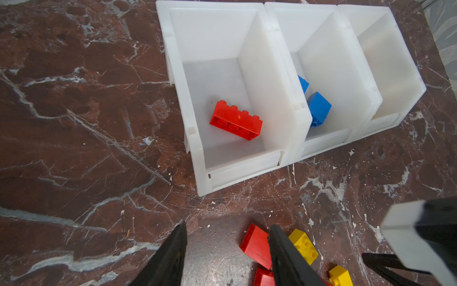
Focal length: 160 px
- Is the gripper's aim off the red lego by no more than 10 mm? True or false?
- false
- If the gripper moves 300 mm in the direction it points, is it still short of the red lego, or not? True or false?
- false
